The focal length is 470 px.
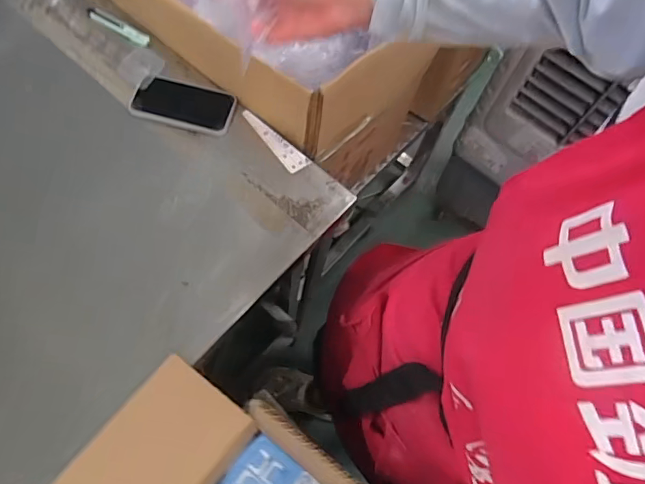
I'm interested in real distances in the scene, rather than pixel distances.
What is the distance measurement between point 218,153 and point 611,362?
1.836 ft

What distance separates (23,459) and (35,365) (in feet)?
0.399

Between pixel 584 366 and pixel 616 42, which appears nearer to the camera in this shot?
pixel 584 366

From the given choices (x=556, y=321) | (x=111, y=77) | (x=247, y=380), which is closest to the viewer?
(x=556, y=321)

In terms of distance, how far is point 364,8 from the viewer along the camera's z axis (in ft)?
1.510

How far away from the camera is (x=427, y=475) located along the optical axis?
0.421 metres

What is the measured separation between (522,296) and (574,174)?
0.066 m

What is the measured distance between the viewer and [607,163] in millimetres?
231

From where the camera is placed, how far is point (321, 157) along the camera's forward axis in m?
0.732

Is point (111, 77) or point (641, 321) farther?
point (111, 77)

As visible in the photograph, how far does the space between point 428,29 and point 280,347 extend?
40.48 inches

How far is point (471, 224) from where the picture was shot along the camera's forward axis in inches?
59.17

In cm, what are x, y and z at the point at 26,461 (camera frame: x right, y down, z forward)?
(-33.6, 24.9, 50.8)

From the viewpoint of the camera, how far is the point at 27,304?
630 mm

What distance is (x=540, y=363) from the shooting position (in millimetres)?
242

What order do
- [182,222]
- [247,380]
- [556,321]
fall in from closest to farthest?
[556,321] < [182,222] < [247,380]

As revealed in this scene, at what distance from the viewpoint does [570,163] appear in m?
0.250

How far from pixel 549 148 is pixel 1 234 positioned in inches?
43.00

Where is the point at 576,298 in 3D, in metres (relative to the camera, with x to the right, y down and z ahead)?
(0.118, 0.027, 0.228)

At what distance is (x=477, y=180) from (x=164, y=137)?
1088mm

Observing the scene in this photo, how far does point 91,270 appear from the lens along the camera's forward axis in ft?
2.181

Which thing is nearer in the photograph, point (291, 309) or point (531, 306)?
point (531, 306)

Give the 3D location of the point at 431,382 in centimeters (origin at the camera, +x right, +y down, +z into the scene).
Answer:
(9.1, 11.8, 39.9)
